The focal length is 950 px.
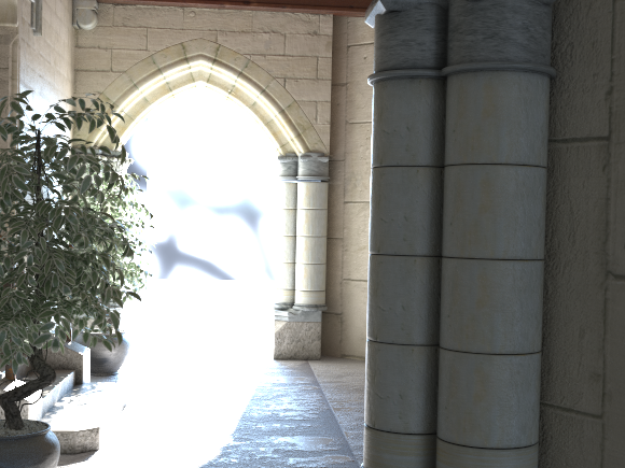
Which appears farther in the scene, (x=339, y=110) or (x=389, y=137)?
(x=339, y=110)

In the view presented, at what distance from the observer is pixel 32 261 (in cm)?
349

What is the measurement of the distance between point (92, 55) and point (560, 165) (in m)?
6.20

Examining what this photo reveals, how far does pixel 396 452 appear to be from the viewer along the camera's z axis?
2471 millimetres

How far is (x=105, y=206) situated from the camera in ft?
22.3

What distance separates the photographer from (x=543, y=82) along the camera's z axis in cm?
235

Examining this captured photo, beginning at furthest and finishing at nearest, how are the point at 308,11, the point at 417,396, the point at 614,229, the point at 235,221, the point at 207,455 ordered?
the point at 235,221 > the point at 308,11 > the point at 207,455 > the point at 417,396 > the point at 614,229

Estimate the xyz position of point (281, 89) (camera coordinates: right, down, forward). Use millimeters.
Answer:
(-257, -1217, 8100)

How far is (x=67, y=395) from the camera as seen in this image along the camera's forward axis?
557 cm

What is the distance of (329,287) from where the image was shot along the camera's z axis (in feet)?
27.5

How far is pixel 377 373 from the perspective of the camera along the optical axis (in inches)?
98.8

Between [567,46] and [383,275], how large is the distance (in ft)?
2.46

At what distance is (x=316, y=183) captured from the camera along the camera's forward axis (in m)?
8.10

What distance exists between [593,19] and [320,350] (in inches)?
236

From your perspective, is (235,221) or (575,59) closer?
(575,59)

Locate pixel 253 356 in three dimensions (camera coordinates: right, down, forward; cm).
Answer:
(-51, 106, 825)

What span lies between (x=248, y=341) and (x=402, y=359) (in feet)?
22.8

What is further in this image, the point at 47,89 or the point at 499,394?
the point at 47,89

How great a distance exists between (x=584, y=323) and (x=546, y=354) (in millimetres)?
153

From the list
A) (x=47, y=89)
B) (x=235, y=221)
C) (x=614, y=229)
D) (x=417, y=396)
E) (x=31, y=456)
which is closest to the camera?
(x=614, y=229)

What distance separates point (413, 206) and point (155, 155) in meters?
7.68

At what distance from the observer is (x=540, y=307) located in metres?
2.37

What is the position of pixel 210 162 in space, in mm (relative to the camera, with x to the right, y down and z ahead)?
(-1048, -732, 9910)
